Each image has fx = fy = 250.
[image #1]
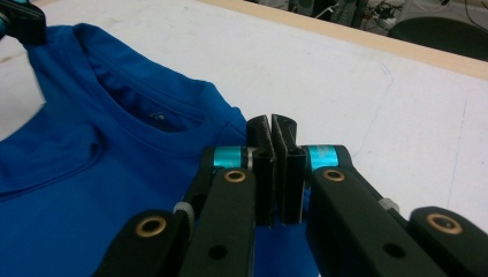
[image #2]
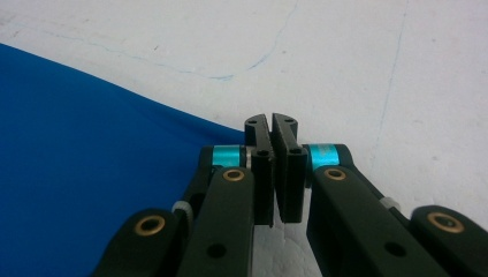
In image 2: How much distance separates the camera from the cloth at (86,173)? 4.8 in
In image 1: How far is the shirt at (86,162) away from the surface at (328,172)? 9.2 in
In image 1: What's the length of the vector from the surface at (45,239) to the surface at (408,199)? 10.9 in
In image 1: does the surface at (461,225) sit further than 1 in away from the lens yes
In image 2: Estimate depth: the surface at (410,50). 5.8 in
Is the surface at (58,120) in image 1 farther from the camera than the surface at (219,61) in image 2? yes
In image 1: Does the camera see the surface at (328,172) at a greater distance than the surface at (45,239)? no
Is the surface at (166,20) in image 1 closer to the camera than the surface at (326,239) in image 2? no
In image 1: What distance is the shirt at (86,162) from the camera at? 9.2 in
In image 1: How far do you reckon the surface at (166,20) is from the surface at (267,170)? 15.8 in
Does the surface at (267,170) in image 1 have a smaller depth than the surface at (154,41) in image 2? yes
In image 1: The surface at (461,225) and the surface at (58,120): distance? 12.2 in
